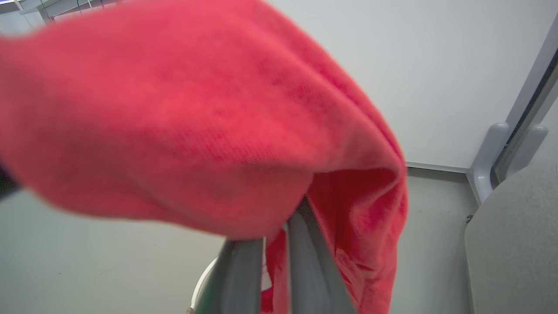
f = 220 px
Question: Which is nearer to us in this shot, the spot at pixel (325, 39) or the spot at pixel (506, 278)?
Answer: The spot at pixel (506, 278)

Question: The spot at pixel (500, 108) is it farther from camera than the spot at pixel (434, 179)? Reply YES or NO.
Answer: NO

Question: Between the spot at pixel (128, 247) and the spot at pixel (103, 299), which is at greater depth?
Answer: The spot at pixel (128, 247)

